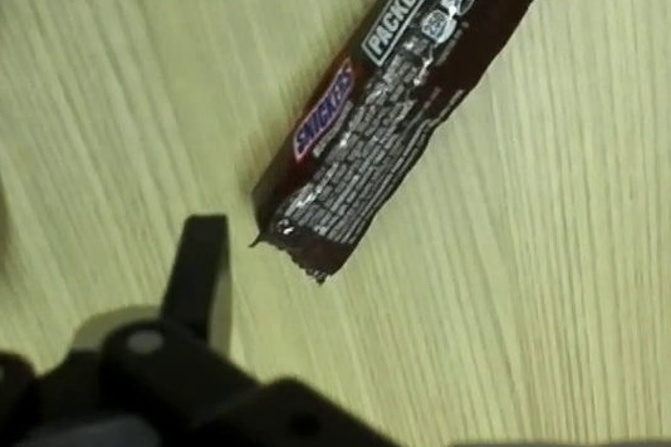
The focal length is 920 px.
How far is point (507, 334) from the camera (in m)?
0.323
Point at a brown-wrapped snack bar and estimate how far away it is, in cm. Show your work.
Location: (411, 63)
Endpoints: (369, 13), (471, 87)
Span in pixels = sqrt((471 - 369)^2 + (87 - 13)^2) = 126 px
Real span ≈ 3.5 cm
Depth = focal length * real span / span in pixels = 920 * 3.5 / 126 = 25.6 cm
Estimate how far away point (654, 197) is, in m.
0.300
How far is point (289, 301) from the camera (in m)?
0.311
